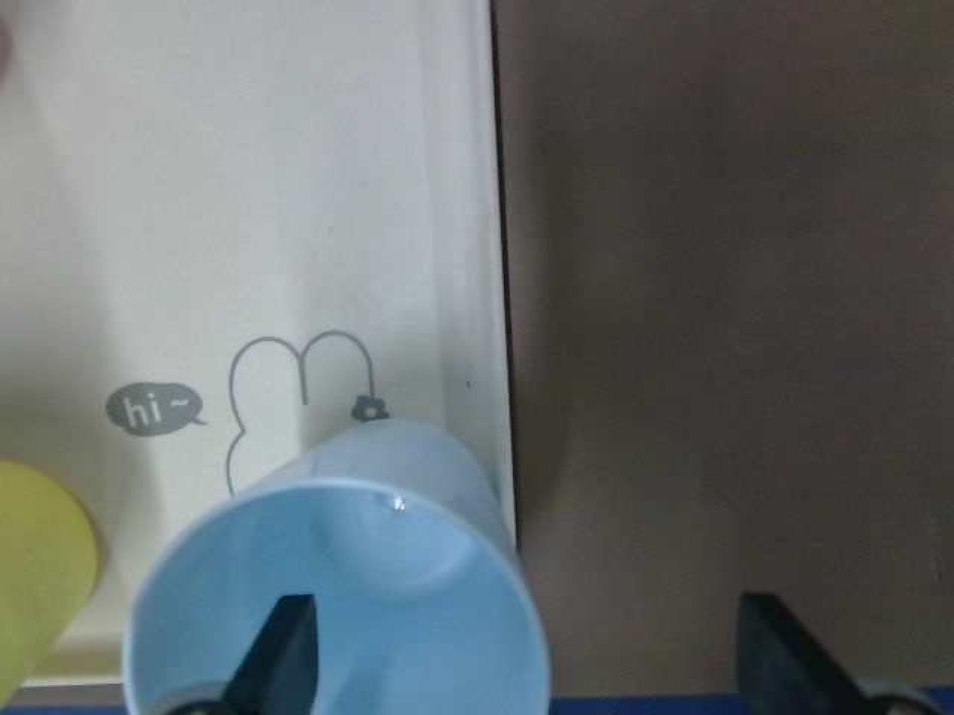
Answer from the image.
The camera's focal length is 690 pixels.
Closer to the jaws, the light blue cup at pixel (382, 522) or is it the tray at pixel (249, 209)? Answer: the light blue cup
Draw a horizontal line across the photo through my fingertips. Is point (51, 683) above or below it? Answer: below
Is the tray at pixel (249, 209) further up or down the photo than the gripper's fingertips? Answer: up
